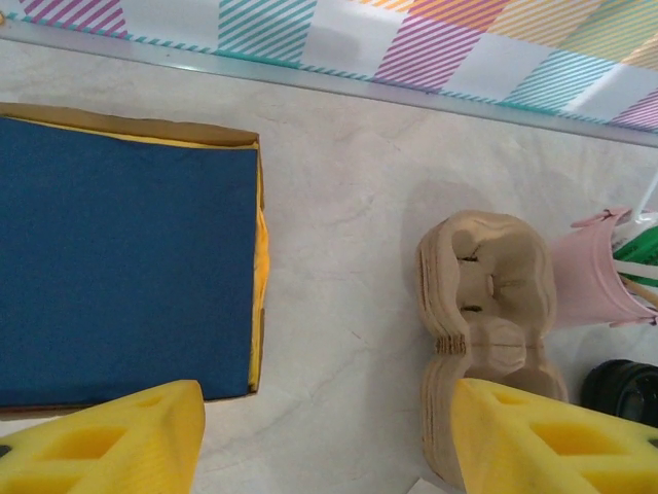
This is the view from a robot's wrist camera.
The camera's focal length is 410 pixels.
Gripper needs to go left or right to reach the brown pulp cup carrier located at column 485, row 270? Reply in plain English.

To center on the brown pulp cup carrier located at column 485, row 270, the arm must translate right.

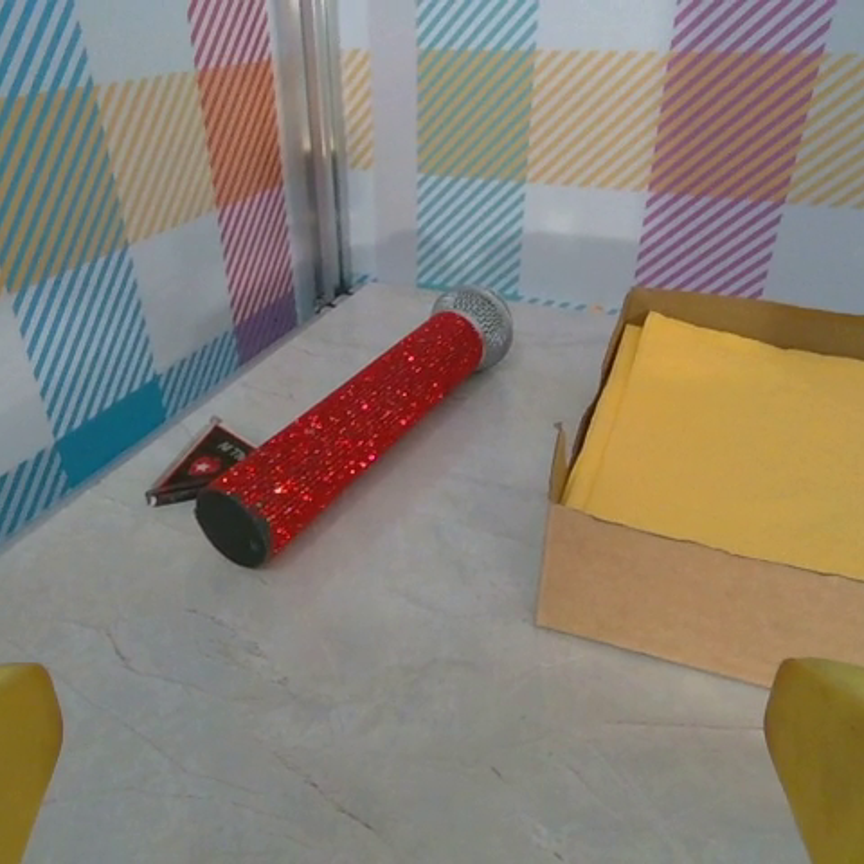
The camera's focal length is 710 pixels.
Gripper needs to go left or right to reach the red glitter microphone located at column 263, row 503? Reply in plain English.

To center on the red glitter microphone located at column 263, row 503, the arm must translate left.

